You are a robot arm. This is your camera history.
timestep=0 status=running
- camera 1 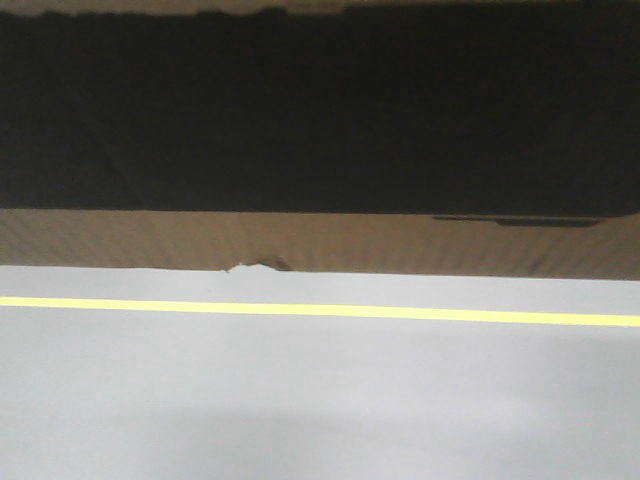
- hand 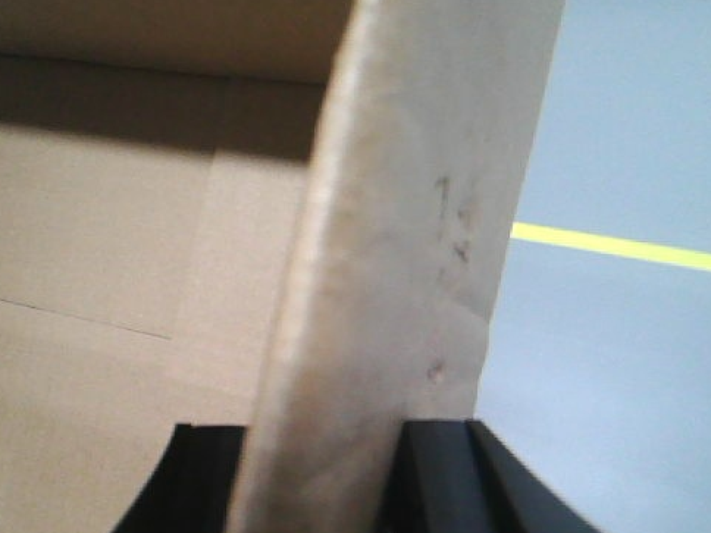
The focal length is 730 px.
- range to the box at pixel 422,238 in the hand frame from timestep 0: 12 cm
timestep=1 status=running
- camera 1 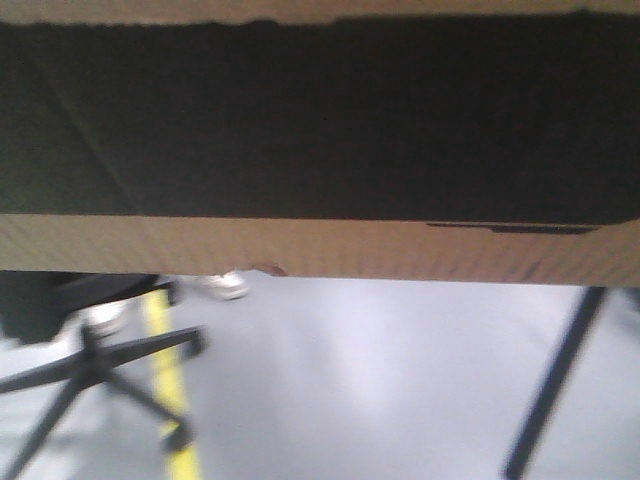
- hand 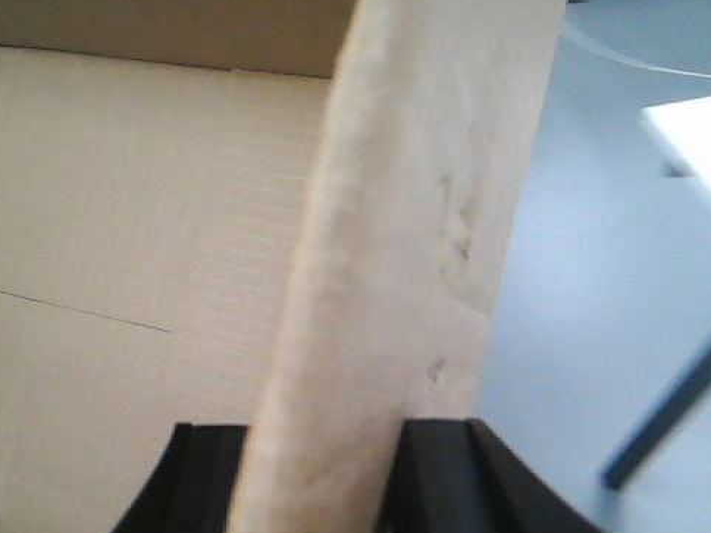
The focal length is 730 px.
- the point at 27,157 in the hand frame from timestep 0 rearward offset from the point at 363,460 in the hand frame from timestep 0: 29 cm
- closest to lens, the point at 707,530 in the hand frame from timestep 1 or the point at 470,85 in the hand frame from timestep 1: the point at 470,85 in the hand frame from timestep 1
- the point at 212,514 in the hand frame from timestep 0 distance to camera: 9 cm
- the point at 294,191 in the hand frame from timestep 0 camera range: 33 cm
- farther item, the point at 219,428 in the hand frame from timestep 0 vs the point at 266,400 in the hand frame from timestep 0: the point at 219,428 in the hand frame from timestep 0
